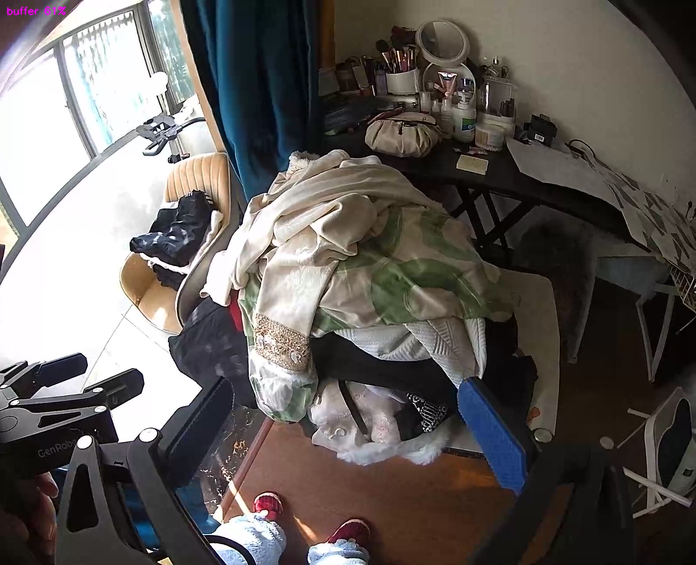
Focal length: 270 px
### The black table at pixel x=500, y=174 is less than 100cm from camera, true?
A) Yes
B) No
A) Yes

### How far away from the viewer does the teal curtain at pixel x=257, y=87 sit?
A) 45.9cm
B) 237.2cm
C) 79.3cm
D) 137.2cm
A) 45.9cm

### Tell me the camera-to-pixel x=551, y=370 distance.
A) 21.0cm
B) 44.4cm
B) 44.4cm

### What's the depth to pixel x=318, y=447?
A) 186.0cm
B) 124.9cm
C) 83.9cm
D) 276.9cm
C) 83.9cm

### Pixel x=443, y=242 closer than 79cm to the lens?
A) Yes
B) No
A) Yes

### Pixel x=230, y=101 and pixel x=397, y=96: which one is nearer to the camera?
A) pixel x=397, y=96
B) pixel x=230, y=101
B) pixel x=230, y=101

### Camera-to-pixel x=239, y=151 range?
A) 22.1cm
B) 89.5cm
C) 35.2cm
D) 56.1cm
D) 56.1cm

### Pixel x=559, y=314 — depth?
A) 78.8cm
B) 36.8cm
A) 78.8cm

